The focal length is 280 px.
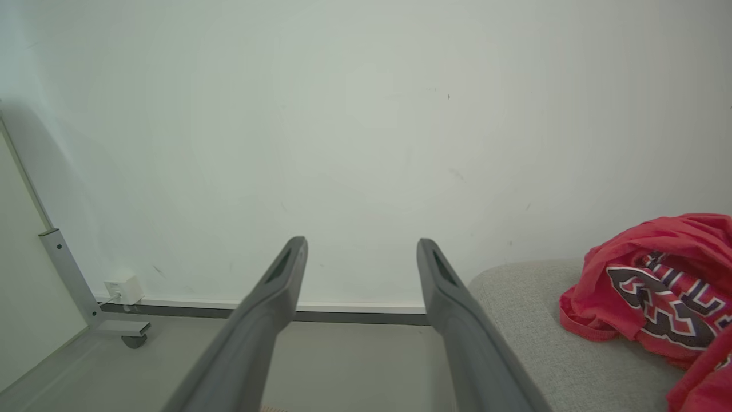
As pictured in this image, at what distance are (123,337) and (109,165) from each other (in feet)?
1.672

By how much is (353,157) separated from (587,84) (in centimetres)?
49.0

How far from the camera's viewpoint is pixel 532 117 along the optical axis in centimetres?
55.6

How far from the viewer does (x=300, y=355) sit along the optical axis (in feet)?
2.468

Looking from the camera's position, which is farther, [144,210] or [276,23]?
[144,210]

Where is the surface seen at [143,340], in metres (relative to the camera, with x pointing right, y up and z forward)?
(-0.669, -0.340, 0.823)

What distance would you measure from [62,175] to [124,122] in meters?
0.324

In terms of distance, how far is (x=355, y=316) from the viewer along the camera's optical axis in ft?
2.723

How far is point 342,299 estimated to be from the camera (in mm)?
819

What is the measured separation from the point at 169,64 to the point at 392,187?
0.590 m

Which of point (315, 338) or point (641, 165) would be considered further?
point (315, 338)

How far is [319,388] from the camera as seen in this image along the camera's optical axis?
658 millimetres

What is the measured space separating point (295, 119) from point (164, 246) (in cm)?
58.0

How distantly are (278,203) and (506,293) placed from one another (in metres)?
0.561

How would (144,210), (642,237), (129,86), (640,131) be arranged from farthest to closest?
(144,210) > (129,86) > (640,131) > (642,237)

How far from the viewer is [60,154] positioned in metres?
0.766

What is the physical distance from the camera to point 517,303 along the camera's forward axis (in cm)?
36.2

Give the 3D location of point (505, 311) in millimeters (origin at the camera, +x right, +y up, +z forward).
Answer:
(186, -109, 361)

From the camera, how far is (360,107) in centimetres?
60.1

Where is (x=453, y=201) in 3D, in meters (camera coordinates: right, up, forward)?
(0.209, 0.063, 0.652)

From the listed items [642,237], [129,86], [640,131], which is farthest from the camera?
[129,86]

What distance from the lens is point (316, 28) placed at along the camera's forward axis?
0.554m

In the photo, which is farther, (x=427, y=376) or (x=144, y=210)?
(x=144, y=210)
